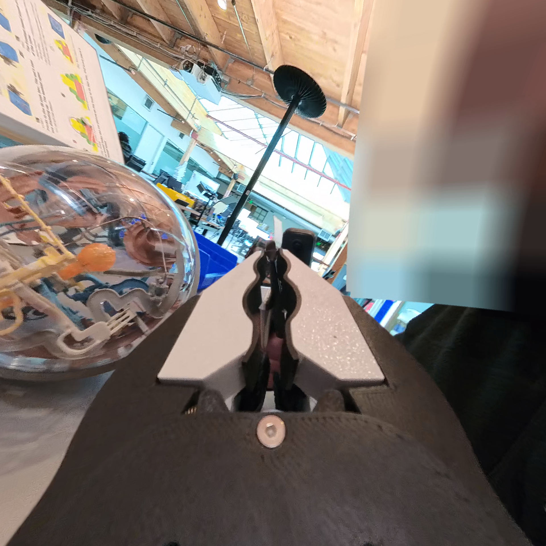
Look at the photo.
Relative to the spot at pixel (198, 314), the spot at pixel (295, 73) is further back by 1302 mm.
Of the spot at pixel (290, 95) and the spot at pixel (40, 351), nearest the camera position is the spot at pixel (40, 351).
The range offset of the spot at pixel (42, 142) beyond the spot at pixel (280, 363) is 127 mm.
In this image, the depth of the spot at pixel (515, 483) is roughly 148 mm.
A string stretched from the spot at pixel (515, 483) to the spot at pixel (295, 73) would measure 1826 mm.
